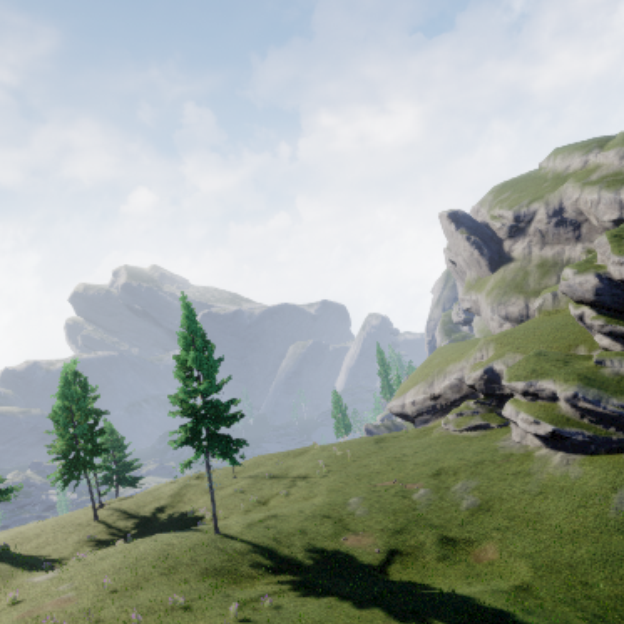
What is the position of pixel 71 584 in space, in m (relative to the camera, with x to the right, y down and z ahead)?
(-12.61, 14.40, 29.13)

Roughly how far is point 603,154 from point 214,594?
67847 millimetres

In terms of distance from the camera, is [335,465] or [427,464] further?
[335,465]

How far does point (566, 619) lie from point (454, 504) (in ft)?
39.4

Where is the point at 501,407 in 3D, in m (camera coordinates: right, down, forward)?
(18.45, 9.28, 51.16)

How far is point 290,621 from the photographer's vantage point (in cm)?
2335

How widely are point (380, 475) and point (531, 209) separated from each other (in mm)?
46397

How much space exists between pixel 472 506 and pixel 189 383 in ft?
65.4

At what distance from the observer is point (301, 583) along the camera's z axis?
28.2 m

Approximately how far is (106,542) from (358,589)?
23.7 metres

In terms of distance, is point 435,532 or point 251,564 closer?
point 251,564

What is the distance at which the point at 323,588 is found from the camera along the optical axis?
2721 cm

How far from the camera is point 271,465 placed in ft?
173

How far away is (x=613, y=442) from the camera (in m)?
35.3

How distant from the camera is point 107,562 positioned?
31.4 m

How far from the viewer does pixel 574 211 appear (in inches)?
2590

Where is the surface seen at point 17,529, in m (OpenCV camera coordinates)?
(-27.51, 20.47, 52.10)

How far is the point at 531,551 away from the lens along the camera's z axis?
29052 mm

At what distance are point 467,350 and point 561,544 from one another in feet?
102

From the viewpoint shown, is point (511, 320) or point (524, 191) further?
point (524, 191)

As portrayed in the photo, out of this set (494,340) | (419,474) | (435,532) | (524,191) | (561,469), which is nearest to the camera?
(435,532)

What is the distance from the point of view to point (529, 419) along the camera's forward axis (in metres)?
39.1

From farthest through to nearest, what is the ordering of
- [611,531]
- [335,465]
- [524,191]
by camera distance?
1. [524,191]
2. [335,465]
3. [611,531]
